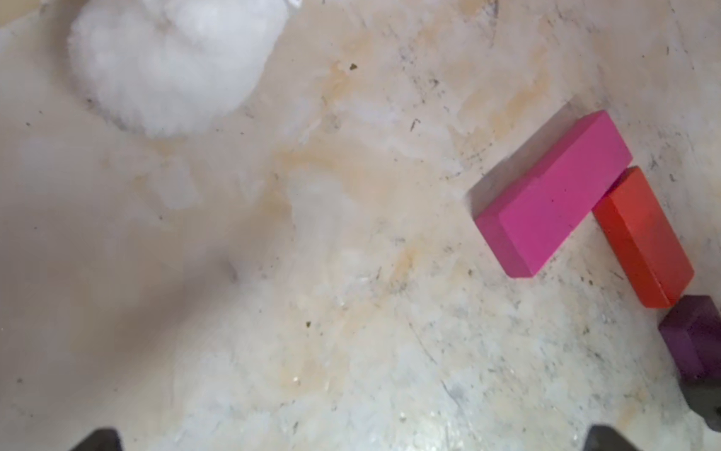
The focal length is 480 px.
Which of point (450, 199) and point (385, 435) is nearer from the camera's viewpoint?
point (385, 435)

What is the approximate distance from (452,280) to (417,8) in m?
0.112

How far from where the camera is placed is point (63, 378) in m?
0.137

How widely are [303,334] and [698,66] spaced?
0.965ft

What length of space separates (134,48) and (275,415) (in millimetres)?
116

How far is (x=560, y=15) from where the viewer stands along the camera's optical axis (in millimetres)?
248

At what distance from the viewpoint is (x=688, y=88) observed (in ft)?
0.951

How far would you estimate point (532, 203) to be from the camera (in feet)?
0.667

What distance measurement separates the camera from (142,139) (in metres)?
0.152

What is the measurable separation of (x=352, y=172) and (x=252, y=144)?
0.129 feet

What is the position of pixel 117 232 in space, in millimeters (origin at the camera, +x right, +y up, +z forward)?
(-76, -2, 147)

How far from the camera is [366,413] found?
177 mm

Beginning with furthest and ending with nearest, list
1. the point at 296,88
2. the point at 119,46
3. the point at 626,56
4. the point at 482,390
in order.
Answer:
the point at 626,56 > the point at 482,390 > the point at 296,88 > the point at 119,46

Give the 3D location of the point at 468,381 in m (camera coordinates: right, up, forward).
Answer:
(0.043, -0.058, 0.198)

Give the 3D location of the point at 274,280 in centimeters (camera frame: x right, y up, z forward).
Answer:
(-3.0, -1.7, 16.7)

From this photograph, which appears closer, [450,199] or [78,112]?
[78,112]

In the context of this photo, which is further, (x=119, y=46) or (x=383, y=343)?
(x=383, y=343)

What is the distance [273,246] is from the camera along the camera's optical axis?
0.168 metres

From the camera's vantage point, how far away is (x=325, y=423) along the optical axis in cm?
17.0

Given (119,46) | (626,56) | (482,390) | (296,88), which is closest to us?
(119,46)

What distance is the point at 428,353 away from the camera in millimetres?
191

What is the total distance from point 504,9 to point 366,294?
15.0 centimetres

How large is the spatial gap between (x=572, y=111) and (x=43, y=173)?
23.2cm
